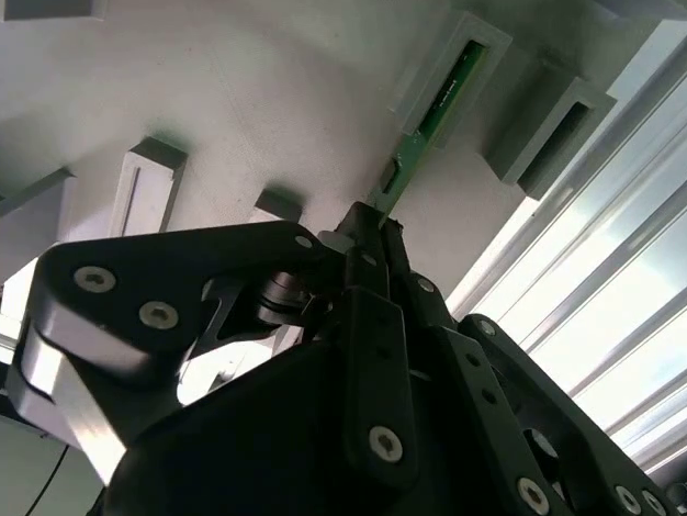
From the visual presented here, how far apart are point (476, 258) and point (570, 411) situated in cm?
8.3

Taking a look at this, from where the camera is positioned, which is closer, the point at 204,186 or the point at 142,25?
the point at 142,25

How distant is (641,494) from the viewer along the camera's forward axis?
0.281ft

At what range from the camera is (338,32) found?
13.5 centimetres

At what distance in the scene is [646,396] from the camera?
223mm

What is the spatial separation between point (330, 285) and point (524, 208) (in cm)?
9.5

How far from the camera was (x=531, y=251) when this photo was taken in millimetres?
182

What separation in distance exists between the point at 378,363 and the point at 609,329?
0.168m

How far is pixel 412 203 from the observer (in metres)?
0.164

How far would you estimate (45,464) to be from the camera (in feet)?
4.830

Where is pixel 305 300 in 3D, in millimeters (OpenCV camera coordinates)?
(-10, 11, 117)

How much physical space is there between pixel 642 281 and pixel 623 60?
0.097m

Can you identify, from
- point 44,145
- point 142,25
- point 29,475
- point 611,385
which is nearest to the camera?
point 142,25

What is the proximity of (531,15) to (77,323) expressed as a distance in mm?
144

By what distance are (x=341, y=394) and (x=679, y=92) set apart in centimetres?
15.7

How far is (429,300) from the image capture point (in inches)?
4.83

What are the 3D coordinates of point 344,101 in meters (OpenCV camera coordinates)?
(0.000, -0.053, 0.146)

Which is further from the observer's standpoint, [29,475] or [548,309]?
[29,475]

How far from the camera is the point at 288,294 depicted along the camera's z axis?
0.373 ft

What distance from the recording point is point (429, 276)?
7.13 inches

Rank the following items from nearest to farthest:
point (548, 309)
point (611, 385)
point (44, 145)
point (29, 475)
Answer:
point (44, 145) < point (548, 309) < point (611, 385) < point (29, 475)

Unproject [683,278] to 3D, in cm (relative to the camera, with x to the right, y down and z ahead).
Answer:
(14.5, 0.9, 18.5)
